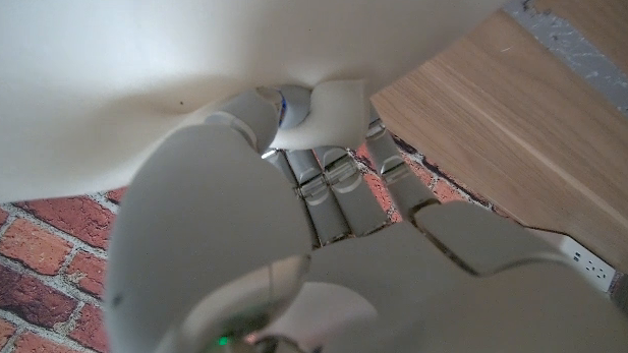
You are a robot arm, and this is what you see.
Of the point at 90,322 and the point at 573,248, which has the smaller depth? -> the point at 90,322
If I'm looking through this camera, how far away is the point at 508,140 (m)? Roughly is fine. -> 0.30 m
Less than 0.1 m from the camera: is that where the point at 424,99 is? -> no
